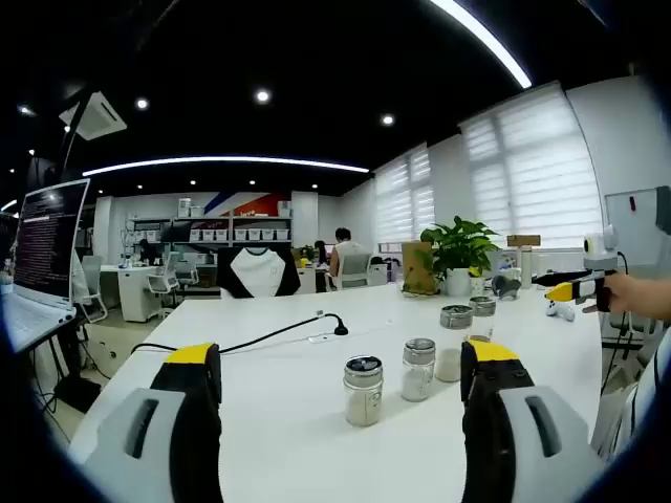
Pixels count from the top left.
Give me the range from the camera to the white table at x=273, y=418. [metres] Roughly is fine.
0.2
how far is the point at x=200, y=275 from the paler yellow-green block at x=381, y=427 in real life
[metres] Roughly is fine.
not in view
